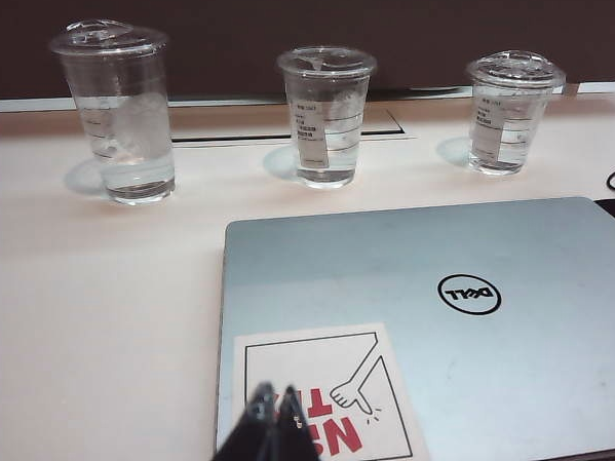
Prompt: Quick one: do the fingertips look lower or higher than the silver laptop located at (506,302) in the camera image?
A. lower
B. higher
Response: A.

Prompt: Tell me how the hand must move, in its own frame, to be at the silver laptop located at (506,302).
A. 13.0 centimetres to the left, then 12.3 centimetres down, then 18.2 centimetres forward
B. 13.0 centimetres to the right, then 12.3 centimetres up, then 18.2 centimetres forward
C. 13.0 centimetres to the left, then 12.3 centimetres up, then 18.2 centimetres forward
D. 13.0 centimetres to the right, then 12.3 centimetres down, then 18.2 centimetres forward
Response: D.

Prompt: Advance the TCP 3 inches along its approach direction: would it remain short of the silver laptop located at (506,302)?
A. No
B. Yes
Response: B.

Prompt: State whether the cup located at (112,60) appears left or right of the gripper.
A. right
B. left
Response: B.

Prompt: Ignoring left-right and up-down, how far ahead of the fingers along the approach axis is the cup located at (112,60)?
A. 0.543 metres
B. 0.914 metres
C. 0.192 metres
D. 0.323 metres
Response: D.

